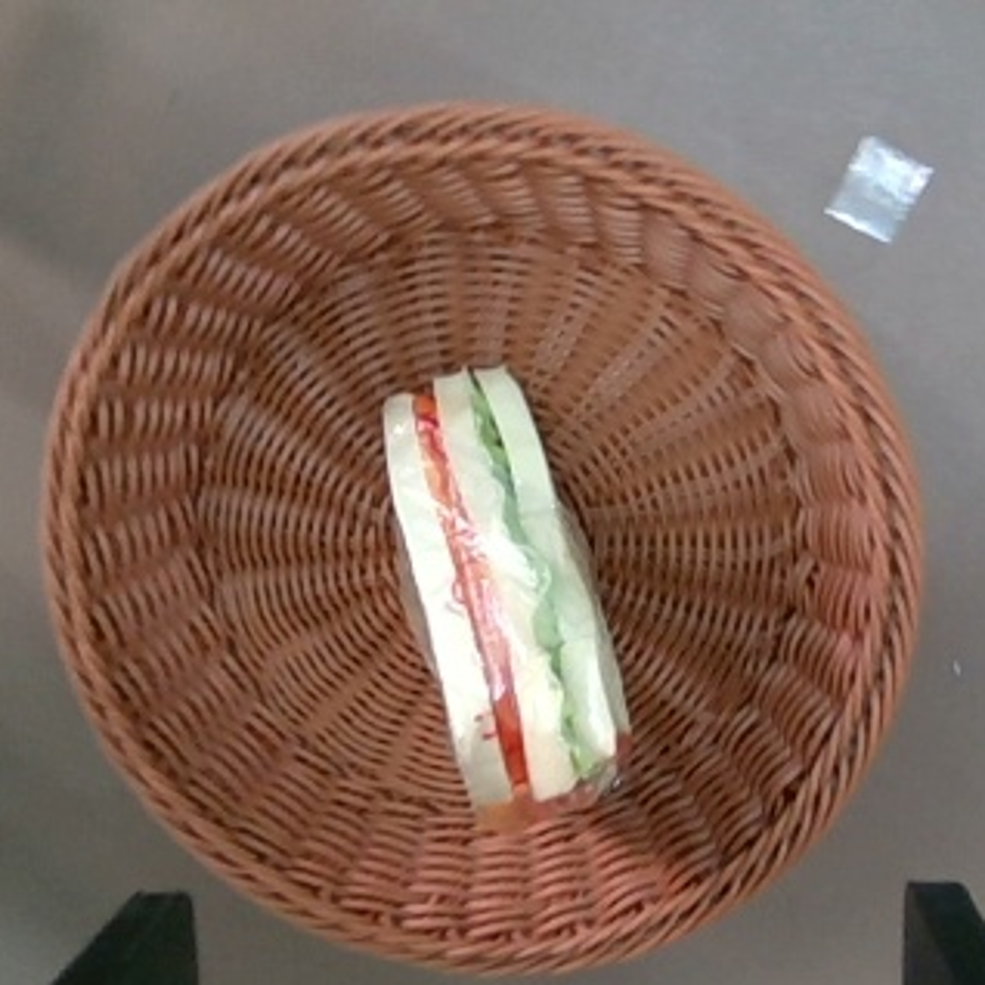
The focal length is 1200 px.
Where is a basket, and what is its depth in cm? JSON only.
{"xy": [190, 481], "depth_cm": 44.0}
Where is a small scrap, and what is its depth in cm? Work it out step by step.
Position in the image: (881, 193)
Endpoints: (856, 229), (900, 151)
Size in pixels = √((900 - 856)² + (229 - 151)²) = 90 px
Physical size ≈ 3.1 cm
Distance from the camera = focal length · physical size / size in pixels = 1200 · 3.1 / 90 = 41.3 cm
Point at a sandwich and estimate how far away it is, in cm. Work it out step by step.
Position in the image: (506, 593)
Endpoints: (418, 617), (587, 566)
Size in pixels = √((587 - 418)² + (617 - 566)²) = 177 px
Physical size ≈ 5.3 cm
Distance from the camera = focal length · physical size / size in pixels = 1200 · 5.3 / 177 = 35.9 cm
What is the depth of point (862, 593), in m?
0.392
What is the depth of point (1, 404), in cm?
45.7
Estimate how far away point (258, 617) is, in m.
0.448
